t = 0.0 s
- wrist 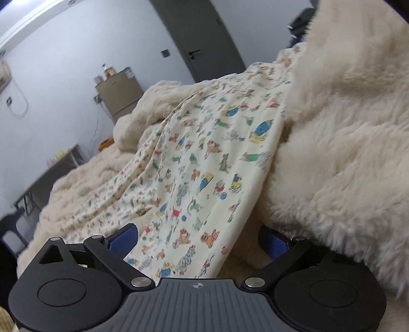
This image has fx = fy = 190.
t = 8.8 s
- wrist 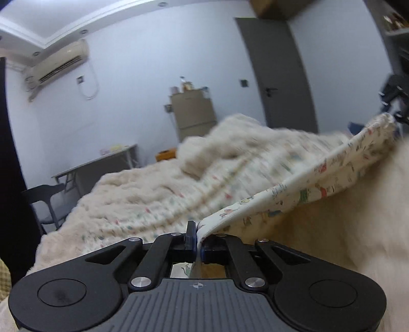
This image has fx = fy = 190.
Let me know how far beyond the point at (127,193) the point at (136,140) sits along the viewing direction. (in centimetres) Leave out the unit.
124.7

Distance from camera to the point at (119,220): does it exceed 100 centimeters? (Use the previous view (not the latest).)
No.

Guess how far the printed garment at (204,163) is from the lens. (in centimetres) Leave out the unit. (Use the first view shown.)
24.4

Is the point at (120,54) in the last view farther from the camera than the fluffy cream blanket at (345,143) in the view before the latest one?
Yes.

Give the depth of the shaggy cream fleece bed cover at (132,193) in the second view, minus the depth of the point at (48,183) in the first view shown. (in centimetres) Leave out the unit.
-85.3

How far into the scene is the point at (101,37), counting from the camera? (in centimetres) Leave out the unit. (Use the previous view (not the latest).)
155.3

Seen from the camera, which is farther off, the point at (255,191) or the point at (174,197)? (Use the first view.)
point at (174,197)

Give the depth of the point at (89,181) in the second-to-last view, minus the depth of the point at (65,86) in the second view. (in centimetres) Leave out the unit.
-106.8

